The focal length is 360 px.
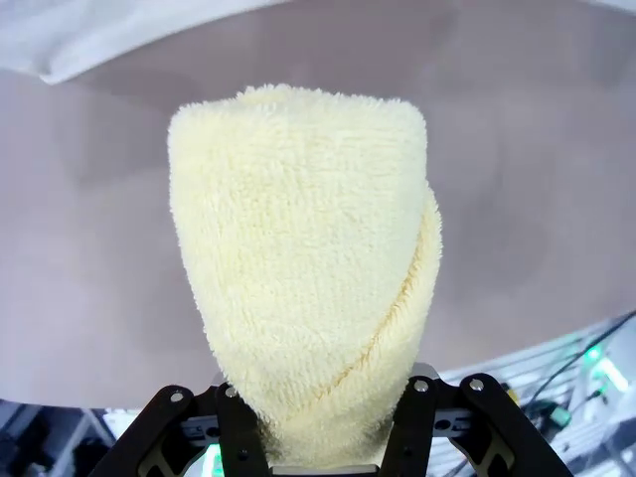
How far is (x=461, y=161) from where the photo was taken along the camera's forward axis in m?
0.24

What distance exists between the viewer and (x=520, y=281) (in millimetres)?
275

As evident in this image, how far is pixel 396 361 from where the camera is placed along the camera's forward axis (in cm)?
9.0

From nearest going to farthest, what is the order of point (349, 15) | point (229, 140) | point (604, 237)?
point (229, 140)
point (349, 15)
point (604, 237)

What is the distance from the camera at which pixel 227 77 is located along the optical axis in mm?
224

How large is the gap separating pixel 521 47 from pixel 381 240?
0.817 feet

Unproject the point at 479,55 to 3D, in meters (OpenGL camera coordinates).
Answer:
(0.118, 0.138, -0.220)

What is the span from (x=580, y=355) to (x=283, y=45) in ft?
2.05

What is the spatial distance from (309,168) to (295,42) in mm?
193

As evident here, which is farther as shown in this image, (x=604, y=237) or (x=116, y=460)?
(x=604, y=237)

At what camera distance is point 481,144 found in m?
0.24

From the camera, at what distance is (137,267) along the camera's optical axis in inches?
10.48

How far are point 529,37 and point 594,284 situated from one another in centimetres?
23.7

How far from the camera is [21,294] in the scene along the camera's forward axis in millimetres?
274

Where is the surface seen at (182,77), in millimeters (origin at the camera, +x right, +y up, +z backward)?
(-94, 117, -223)

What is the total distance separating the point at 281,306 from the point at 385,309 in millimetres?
25

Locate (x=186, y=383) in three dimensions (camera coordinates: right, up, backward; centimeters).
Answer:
(-12.1, -12.8, -30.2)

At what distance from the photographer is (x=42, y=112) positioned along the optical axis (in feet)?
0.73

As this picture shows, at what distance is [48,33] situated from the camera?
144 millimetres

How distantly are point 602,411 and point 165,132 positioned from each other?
0.78 meters

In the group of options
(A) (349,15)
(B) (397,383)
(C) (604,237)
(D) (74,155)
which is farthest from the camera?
(C) (604,237)

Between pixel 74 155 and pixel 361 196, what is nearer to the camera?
pixel 361 196

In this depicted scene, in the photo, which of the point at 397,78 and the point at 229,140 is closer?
the point at 229,140
